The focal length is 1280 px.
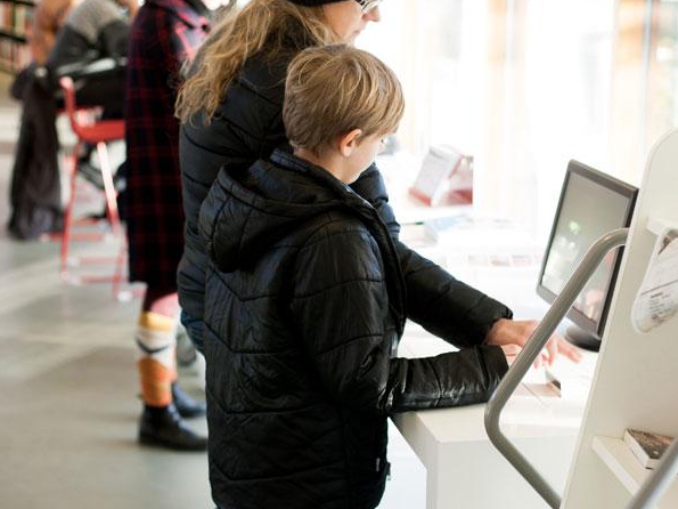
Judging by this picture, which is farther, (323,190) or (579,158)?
(579,158)

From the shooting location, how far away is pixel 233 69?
8.10ft

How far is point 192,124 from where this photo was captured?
2598mm

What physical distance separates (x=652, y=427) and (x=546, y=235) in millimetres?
2508

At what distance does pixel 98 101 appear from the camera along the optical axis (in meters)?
6.13

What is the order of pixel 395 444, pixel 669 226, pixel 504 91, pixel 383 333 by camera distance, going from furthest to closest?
pixel 504 91
pixel 395 444
pixel 383 333
pixel 669 226

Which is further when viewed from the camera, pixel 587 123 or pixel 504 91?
pixel 504 91

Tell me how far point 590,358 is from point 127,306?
3594 millimetres

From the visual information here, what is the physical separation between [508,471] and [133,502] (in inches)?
70.5

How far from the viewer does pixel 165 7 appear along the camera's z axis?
3803 millimetres

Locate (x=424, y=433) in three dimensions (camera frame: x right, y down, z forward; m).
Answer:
(0.15, 0.31, 2.23)

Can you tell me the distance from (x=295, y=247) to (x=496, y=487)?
0.58m

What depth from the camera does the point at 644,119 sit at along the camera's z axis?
3.47 meters

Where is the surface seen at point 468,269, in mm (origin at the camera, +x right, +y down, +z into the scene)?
(314, 37, 3081)

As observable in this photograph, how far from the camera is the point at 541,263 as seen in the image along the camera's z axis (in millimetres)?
3022

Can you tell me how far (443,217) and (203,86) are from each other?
1.29 meters

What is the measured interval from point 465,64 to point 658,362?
11.2ft

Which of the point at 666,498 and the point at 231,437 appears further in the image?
the point at 231,437

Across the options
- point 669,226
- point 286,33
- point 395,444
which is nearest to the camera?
point 669,226

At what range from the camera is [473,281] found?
121 inches

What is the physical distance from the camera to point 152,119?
12.4 feet

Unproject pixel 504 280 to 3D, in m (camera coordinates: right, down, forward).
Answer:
(0.40, 0.06, 3.10)

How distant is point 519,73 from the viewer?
4.62 meters
